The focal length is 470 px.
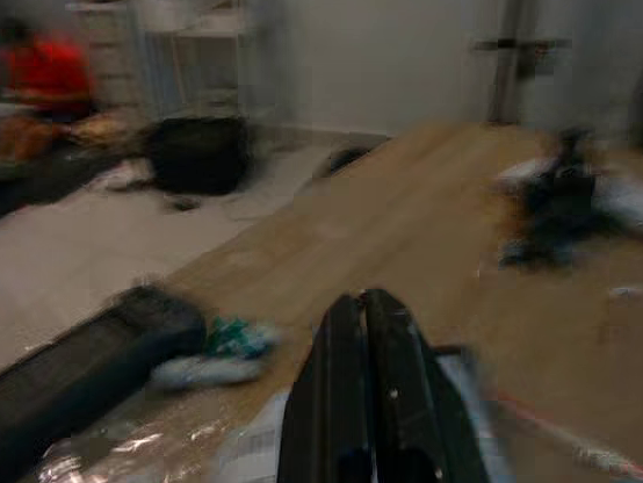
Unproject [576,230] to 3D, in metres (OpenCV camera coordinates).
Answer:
(0.256, -0.011, 0.471)

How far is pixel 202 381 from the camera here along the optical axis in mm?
339

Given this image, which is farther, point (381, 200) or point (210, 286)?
point (381, 200)

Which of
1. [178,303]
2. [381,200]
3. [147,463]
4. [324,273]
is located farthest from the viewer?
[381,200]

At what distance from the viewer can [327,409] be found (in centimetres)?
7.2

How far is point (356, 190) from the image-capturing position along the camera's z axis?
0.573 m

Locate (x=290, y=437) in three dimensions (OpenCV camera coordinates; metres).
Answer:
(-0.005, 0.031, 0.075)

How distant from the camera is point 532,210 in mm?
450

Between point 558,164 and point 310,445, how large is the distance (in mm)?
462

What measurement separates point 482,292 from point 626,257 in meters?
0.152

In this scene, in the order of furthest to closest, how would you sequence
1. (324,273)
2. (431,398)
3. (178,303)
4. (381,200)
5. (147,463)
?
(381,200)
(324,273)
(178,303)
(147,463)
(431,398)

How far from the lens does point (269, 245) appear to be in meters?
0.487

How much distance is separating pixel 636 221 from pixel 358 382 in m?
0.480

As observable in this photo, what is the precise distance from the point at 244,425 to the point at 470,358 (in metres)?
0.156

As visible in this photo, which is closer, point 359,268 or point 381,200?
point 359,268

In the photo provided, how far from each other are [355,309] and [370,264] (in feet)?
1.172

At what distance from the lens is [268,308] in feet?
1.340

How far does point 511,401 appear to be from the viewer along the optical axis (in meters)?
0.322

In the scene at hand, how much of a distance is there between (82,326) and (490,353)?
0.314 metres

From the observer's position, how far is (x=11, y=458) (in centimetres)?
28.2

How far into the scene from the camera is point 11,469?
282 mm

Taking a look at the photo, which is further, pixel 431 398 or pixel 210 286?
pixel 210 286

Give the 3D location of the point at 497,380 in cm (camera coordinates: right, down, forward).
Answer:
(12.5, 9.9, 33.6)
